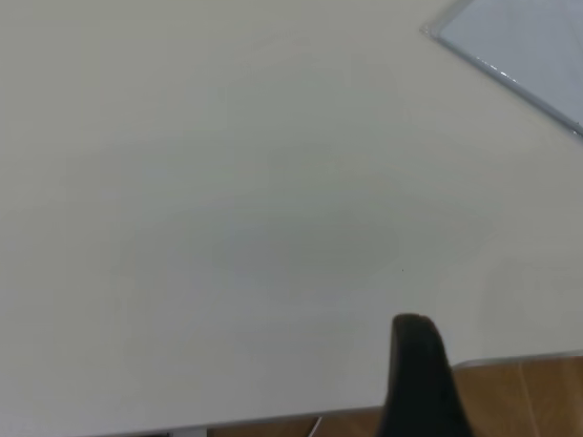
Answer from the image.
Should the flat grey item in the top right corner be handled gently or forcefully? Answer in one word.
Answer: Gently
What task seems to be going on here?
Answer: The gripper seems to be working over a tabletop, but the exact task isn't clear from this view.
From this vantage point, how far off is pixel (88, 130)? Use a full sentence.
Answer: The camera's distance to pixel (88, 130) comes out to 545 mm.
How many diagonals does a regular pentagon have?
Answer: Five diagonals
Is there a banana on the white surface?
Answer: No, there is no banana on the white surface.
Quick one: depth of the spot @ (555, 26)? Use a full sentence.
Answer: Along the camera's viewing axis, the spot @ (555, 26) is 575 mm out.
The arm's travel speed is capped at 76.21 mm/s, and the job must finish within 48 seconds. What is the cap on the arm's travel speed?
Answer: 76.21 mm/s
